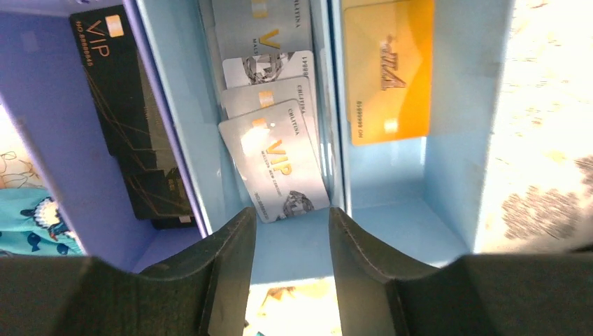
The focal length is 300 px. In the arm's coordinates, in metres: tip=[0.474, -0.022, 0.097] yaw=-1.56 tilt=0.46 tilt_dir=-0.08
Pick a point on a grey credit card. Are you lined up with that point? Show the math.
Grey credit card: at (262, 26)
Spot straight below the gripper: (290, 160)
Offset right in the image ≈ -0.016 m
Offset up in the image ≈ 0.085 m
Image right, in the arm's axes = (cos(yaw), sin(yaw)) = (cos(-1.56), sin(-1.56)) = (0.011, -1.000)
Image up, in the arm's axes = (-sin(yaw), cos(yaw)) = (1.000, 0.011)
Move = offset right * image right + offset up * image up = -0.016 * (0.011, -1.000) + 0.085 * (1.000, 0.011) = (0.085, 0.017) m
Goal = tip + move = (0.474, -0.022) + (0.085, 0.017) = (0.559, -0.005) m
Distance to move = sqrt(0.085^2 + 0.017^2) = 0.087 m
Lined up (within 0.02 m)? 0.087 >= 0.02, so no
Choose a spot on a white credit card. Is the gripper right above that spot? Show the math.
White credit card: at (243, 99)
Spot straight below the gripper: (290, 160)
Offset right in the image ≈ -0.030 m
Offset up in the image ≈ 0.042 m
Image right, in the arm's axes = (cos(yaw), sin(yaw)) = (cos(-1.56), sin(-1.56)) = (0.011, -1.000)
Image up, in the arm's axes = (-sin(yaw), cos(yaw)) = (1.000, 0.011)
Move = offset right * image right + offset up * image up = -0.030 * (0.011, -1.000) + 0.042 * (1.000, 0.011) = (0.042, 0.030) m
Goal = tip + move = (0.474, -0.022) + (0.042, 0.030) = (0.516, 0.008) m
Distance to move = sqrt(0.042^2 + 0.030^2) = 0.052 m
Lined up (within 0.02 m)? 0.052 >= 0.02, so no
